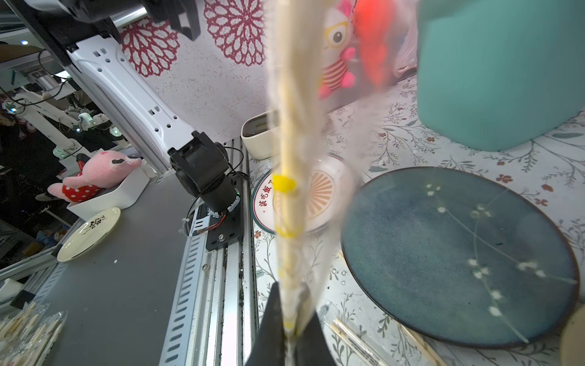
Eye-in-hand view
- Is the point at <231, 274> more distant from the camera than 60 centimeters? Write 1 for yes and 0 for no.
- 0
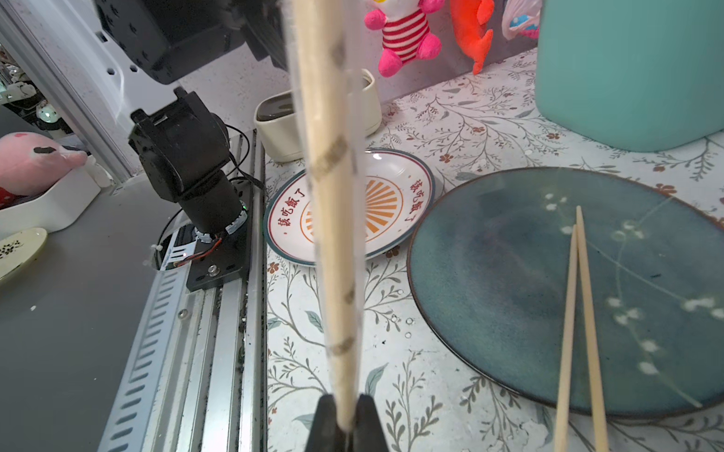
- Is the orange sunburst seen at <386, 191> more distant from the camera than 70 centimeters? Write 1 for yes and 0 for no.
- 0
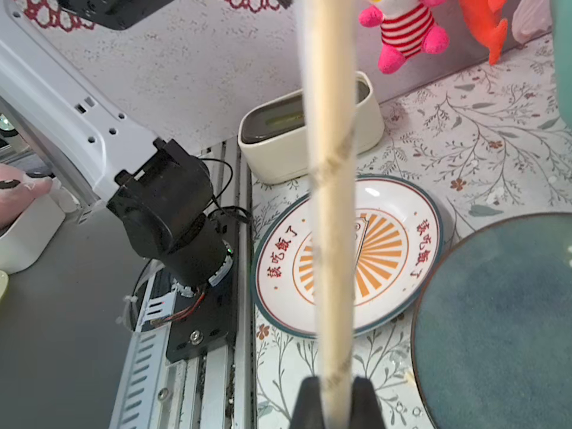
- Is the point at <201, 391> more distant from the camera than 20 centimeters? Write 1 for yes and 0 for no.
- 1
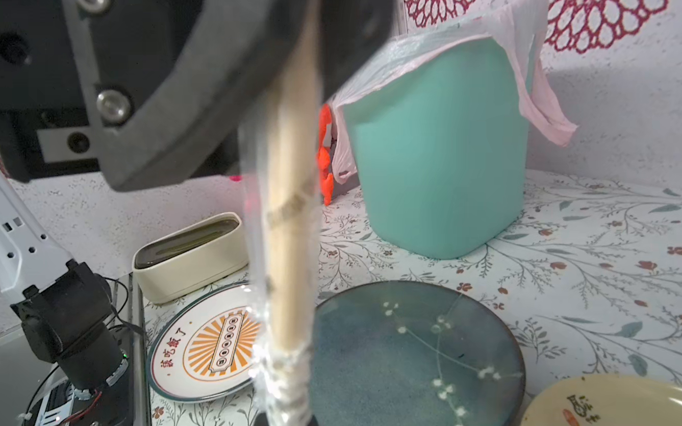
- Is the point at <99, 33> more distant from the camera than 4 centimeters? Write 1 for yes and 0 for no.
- 1
